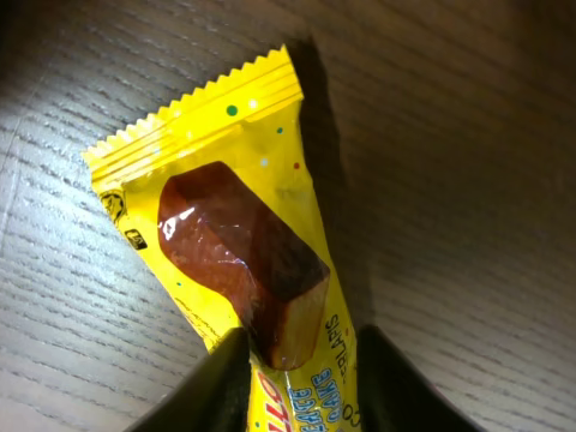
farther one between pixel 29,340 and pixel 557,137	pixel 29,340
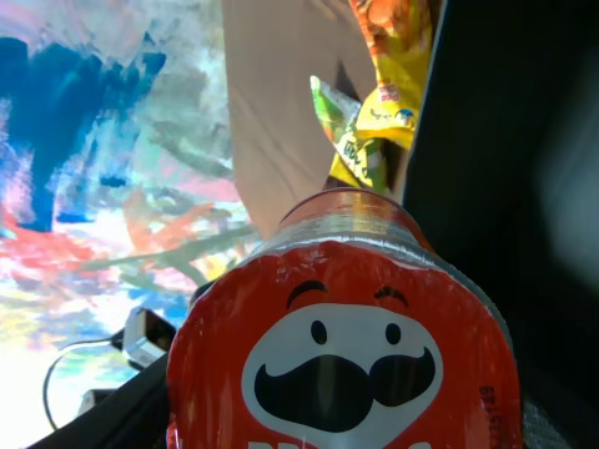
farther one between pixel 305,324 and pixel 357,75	pixel 357,75
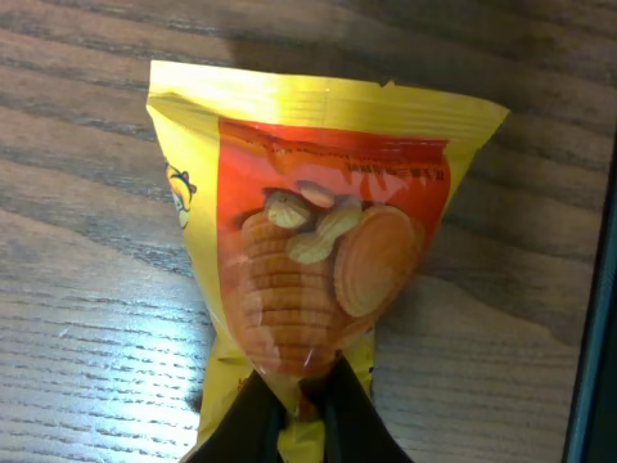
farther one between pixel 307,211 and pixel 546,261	pixel 546,261
